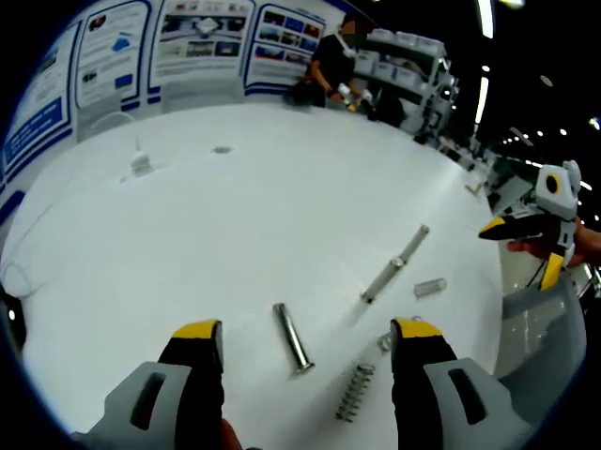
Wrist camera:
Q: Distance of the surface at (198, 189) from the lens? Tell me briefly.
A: About 25.5 cm.
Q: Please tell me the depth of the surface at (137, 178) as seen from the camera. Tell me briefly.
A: Depth: 24.6 cm.
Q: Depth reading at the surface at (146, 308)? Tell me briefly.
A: Somewhere near 12.4 cm.
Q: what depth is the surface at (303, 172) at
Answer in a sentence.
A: It's 35.2 cm away.
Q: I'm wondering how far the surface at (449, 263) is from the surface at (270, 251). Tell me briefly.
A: Approximately 27.0 cm.
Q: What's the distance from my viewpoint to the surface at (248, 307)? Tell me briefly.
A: Approximately 15.5 cm.
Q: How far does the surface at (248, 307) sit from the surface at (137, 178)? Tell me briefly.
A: Around 29.7 cm.
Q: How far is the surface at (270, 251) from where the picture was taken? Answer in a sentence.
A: Its depth is about 20.4 cm.
